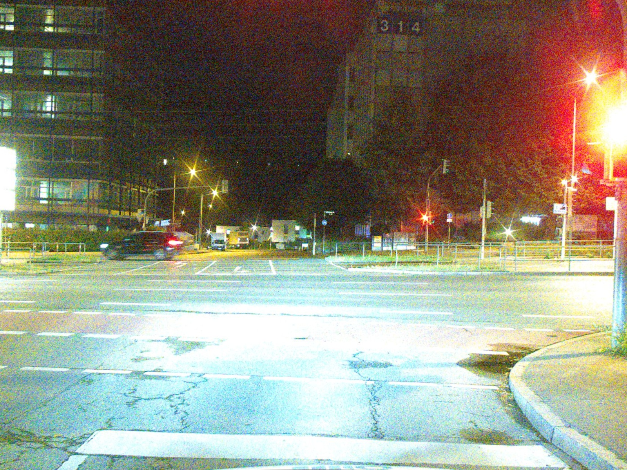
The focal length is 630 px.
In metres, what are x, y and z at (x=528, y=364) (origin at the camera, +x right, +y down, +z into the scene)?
(2.71, 1.56, 8.04)

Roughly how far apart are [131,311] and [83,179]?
1975 inches

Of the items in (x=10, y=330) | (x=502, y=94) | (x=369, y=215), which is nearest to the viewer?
(x=10, y=330)

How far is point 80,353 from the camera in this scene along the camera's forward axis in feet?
26.2

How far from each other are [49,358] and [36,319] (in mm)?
3519

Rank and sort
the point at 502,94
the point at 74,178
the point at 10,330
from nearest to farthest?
the point at 10,330 < the point at 502,94 < the point at 74,178

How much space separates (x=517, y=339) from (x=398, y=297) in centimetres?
609

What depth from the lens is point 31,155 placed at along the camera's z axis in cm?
5827

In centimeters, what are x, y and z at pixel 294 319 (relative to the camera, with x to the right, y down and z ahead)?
(-35, 150, 1186)

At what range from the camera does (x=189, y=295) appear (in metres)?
15.7

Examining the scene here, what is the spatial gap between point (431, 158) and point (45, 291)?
40154mm

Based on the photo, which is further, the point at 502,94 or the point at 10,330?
the point at 502,94

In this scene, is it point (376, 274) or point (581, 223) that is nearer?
point (376, 274)

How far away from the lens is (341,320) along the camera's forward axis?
1183cm

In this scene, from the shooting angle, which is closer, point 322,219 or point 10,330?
point 10,330

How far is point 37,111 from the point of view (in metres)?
58.7

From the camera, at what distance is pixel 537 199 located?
51.0 meters

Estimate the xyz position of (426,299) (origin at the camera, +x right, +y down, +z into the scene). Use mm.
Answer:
(2806, 1536, 15732)

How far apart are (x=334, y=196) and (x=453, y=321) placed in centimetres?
4649

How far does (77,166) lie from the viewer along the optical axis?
5877cm

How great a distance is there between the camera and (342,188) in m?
58.2

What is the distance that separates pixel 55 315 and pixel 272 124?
2072cm

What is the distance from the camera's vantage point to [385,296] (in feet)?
53.2
